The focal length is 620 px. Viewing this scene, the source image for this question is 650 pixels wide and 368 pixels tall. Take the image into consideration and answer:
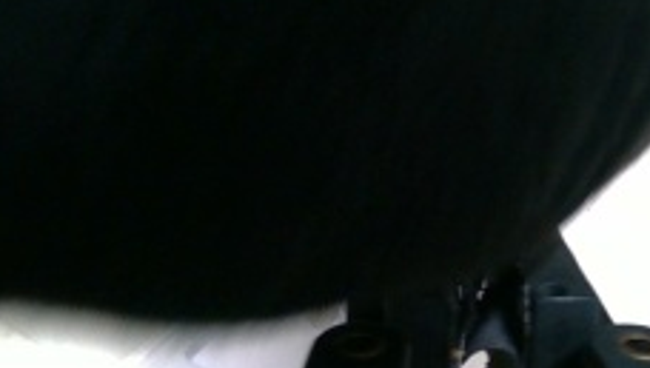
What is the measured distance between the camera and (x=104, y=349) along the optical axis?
265mm

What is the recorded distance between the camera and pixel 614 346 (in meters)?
0.071

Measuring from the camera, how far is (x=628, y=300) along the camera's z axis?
0.701 ft

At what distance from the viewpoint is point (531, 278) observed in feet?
0.269

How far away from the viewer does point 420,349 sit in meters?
0.080

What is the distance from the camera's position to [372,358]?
74mm

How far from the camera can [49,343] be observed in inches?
10.85

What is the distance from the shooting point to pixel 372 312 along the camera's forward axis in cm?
8.2

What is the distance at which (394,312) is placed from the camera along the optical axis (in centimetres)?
8.2
